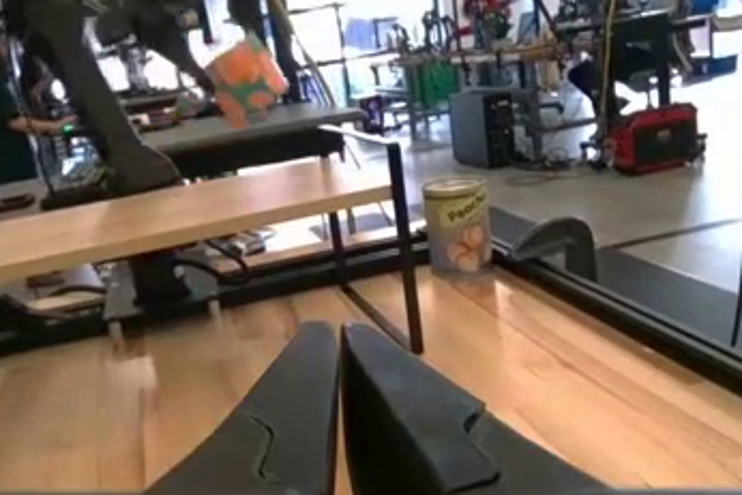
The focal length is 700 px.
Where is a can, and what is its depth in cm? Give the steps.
Location: (457, 193)
Opposite edges: (454, 178), (460, 272)
Span in pixels = sqrt((460 - 454)**2 + (272 - 178)**2) = 94 px
True span ~ 10.1 cm
Distance from the camera = focal length * true span / span in pixels = 700 * 10.1 / 94 = 75.2 cm
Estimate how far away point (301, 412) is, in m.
0.07
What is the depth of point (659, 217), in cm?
349.6
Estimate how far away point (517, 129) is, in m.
5.09
